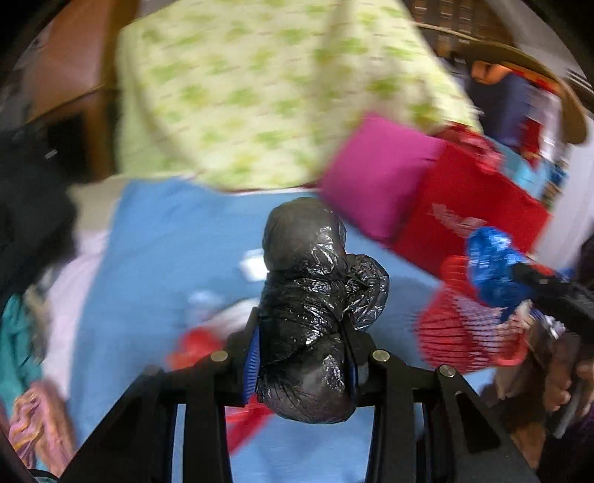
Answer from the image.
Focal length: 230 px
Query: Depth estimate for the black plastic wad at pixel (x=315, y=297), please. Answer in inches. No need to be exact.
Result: 4
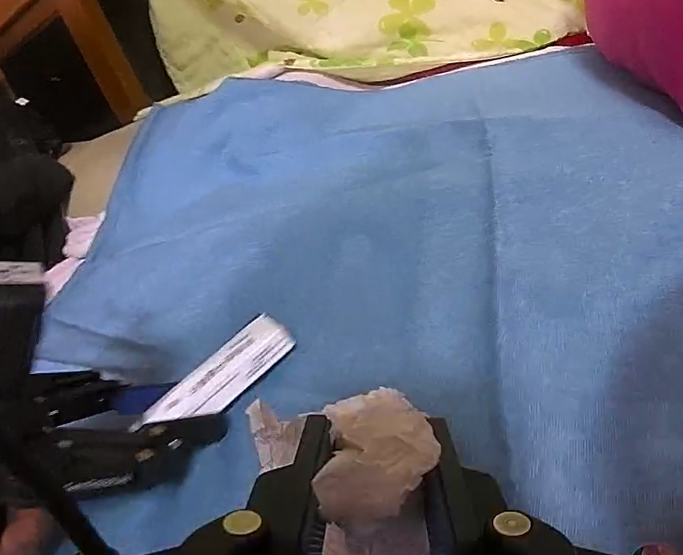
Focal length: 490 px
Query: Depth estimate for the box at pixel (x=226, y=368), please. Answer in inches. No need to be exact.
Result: 11
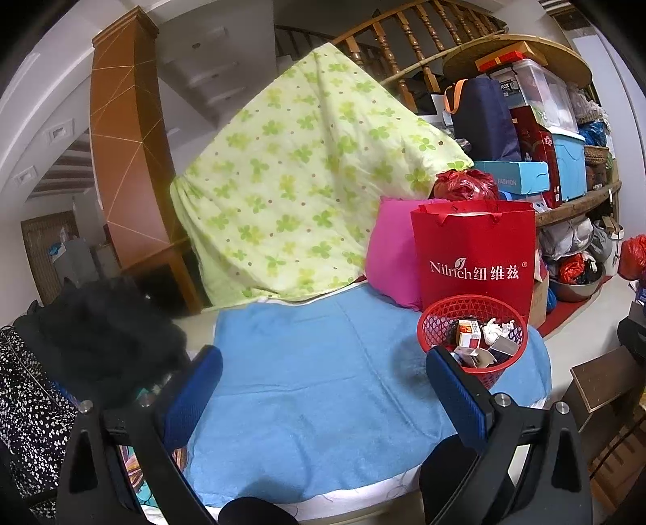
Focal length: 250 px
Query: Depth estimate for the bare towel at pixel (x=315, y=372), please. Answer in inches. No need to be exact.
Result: 25
